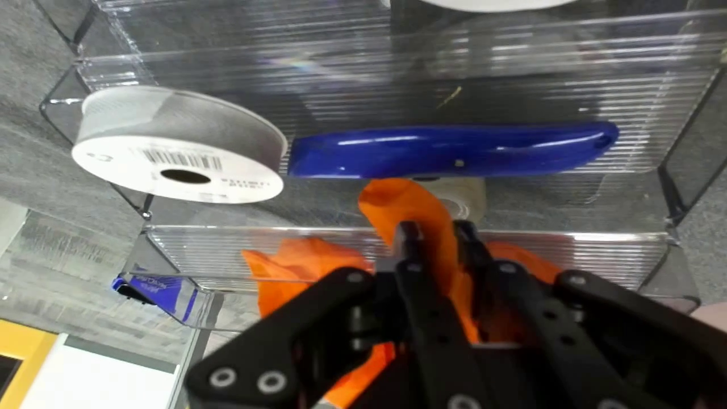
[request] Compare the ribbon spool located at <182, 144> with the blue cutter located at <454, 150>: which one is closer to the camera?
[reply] ribbon spool
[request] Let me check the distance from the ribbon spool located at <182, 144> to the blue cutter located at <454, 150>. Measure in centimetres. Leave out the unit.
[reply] 10.4
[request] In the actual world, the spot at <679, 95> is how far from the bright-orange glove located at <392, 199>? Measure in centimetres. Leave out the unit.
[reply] 12.9
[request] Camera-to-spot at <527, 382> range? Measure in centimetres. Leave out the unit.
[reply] 8.6
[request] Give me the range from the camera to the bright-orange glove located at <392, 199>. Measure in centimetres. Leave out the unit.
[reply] 16.9
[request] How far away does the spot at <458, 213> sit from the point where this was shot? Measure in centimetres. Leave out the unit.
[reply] 25.4
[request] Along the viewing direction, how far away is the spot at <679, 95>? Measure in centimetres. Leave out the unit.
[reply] 17.6
